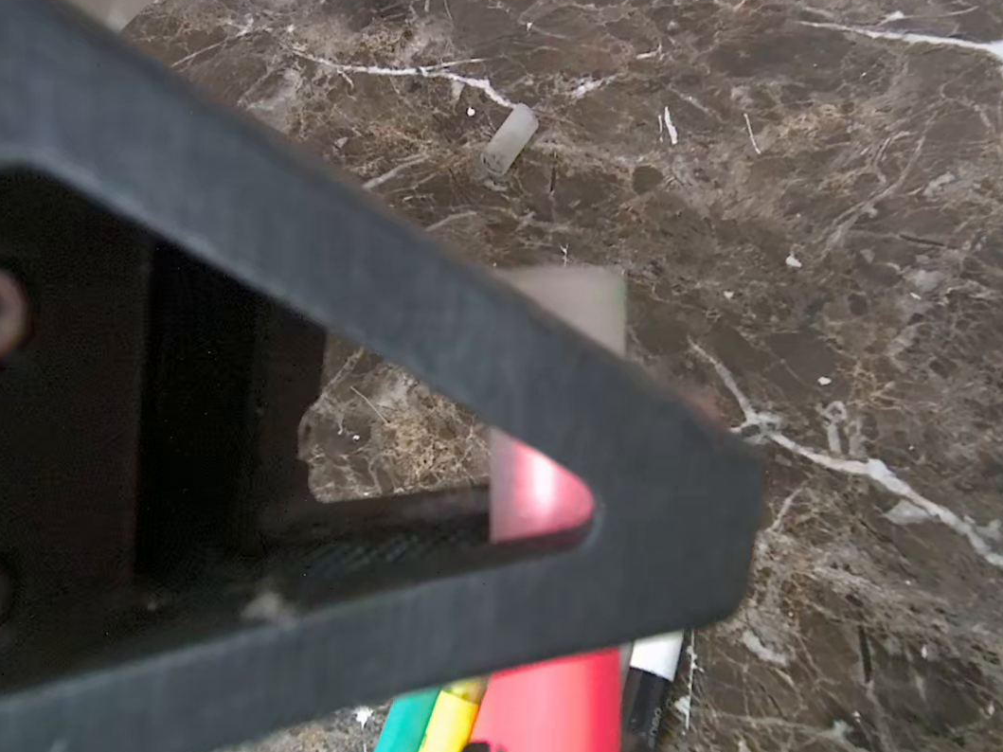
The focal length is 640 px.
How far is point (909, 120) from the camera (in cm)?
29.9
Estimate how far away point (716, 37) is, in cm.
35.2
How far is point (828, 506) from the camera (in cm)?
23.2
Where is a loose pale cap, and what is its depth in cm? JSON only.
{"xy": [508, 140], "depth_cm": 34.5}
